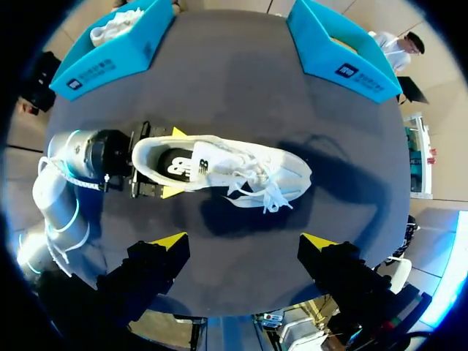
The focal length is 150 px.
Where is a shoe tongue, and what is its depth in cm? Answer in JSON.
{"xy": [213, 162], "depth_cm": 19.0}
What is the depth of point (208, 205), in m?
0.28
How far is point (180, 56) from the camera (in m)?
0.27
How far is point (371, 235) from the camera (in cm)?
35.7
